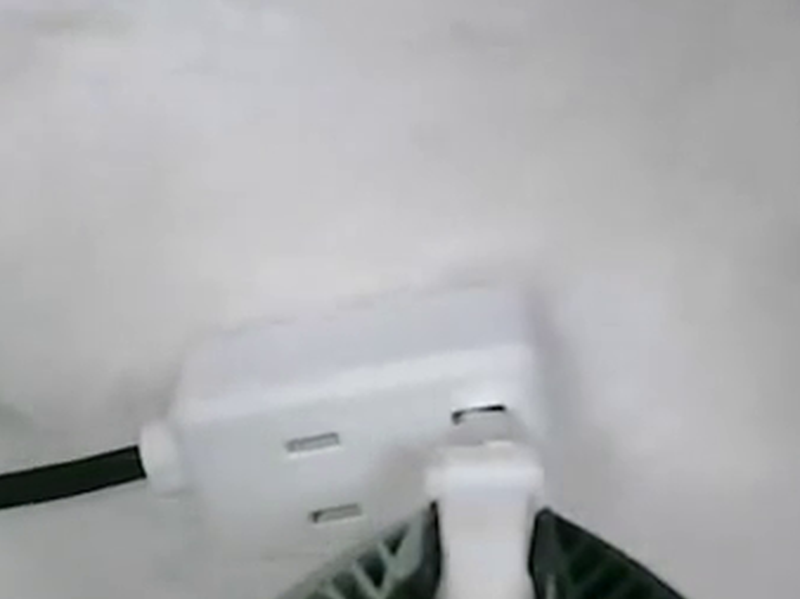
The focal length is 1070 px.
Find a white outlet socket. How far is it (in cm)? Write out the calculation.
Location: (301, 432)
Opposite edges: (146, 463), (540, 392)
Span in the image = sqrt((540 - 146)**2 + (463 - 392)**2) = 400 px
True span ~ 5.6 cm
Distance = focal length * true span / span in the image = 1070 * 5.6 / 400 = 15.0 cm
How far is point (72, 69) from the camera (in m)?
0.127
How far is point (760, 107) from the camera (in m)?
0.138
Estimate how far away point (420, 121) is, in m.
0.135
